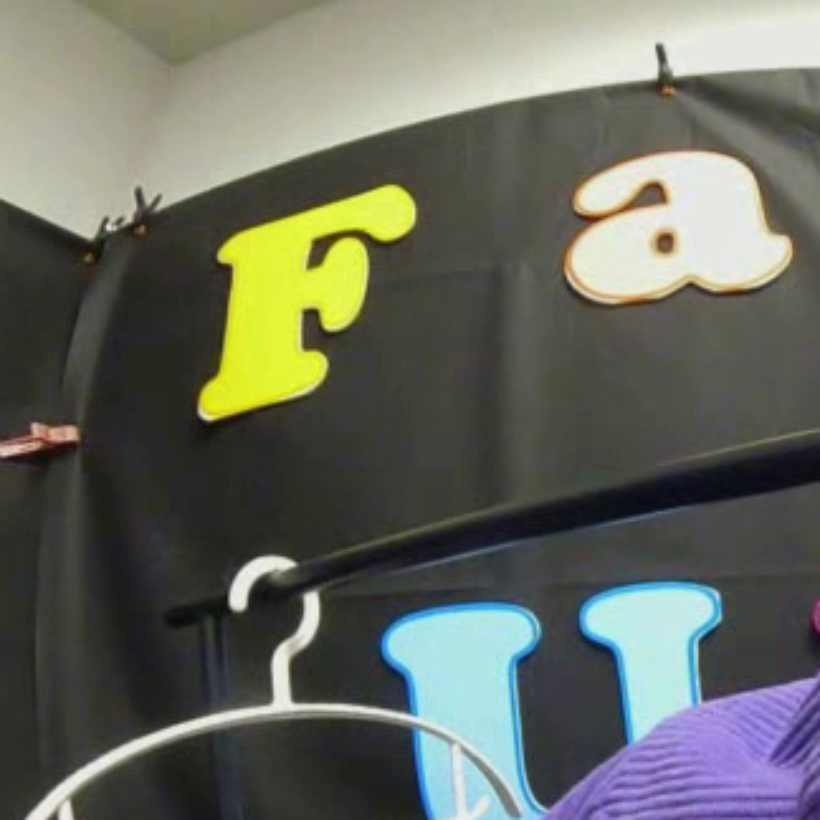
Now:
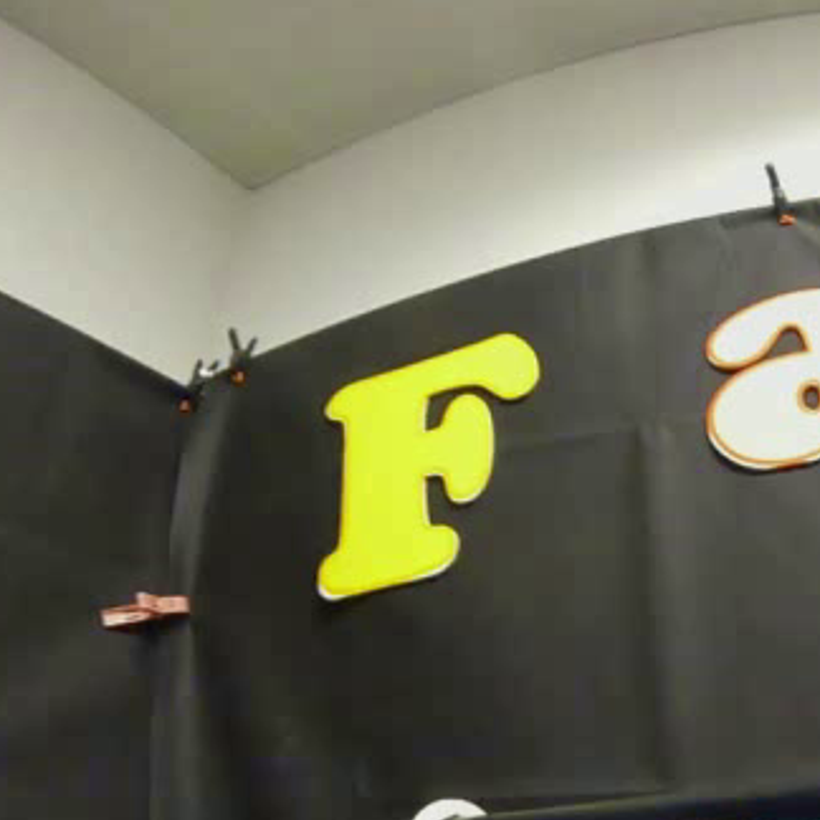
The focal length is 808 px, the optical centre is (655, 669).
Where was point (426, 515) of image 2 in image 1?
[300, 342]
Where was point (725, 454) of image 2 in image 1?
[578, 289]
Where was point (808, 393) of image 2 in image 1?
[662, 239]
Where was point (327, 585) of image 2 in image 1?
[205, 408]
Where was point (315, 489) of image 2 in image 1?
[201, 324]
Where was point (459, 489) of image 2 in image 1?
[332, 319]
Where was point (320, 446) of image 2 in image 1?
[209, 286]
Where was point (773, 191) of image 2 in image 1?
[659, 66]
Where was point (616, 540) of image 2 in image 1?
[469, 366]
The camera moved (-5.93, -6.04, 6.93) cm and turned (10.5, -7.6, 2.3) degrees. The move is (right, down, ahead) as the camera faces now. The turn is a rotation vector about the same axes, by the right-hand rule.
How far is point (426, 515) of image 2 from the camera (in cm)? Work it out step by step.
Same point in image 1: (300, 342)
Lens distortion: too large to triangulate
Estimated depth ≈ 84.1 cm
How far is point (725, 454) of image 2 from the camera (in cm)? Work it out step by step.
Same point in image 1: (578, 289)
Lens distortion: too large to triangulate
Estimated depth ≈ 76.4 cm
